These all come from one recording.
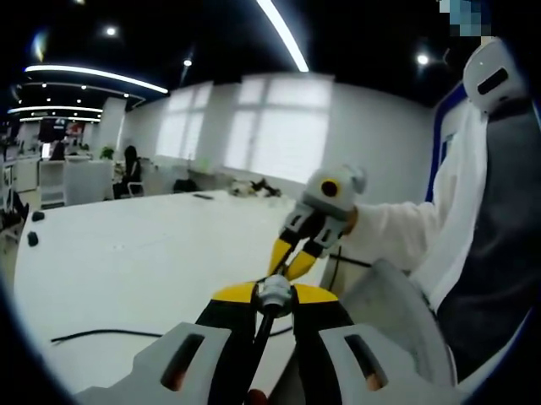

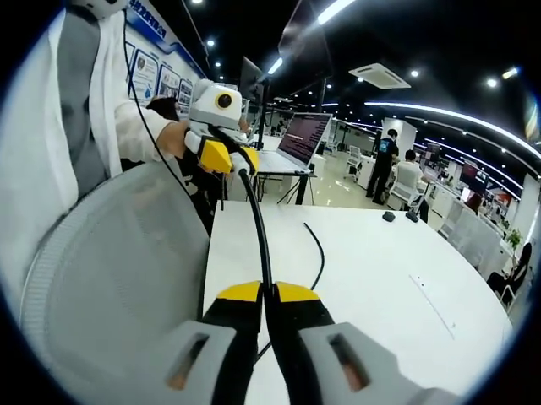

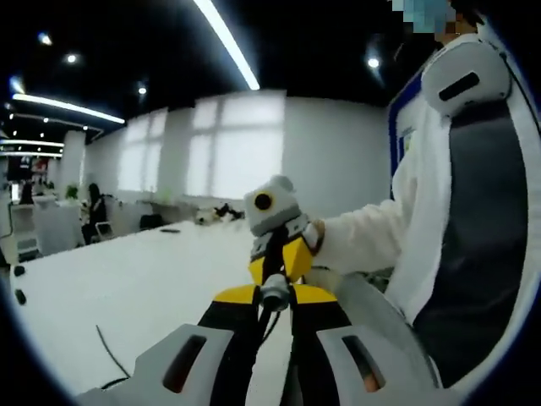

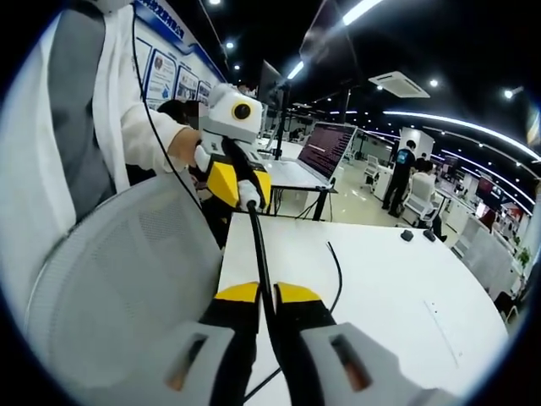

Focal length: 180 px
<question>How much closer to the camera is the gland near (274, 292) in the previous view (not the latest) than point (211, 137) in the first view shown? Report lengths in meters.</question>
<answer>2.77</answer>
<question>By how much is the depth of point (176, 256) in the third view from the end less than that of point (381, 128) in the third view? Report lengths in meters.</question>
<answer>1.87</answer>
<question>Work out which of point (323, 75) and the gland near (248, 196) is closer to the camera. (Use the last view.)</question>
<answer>gland near (248, 196)</answer>
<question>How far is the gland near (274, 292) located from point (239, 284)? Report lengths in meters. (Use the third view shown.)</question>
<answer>0.62</answer>
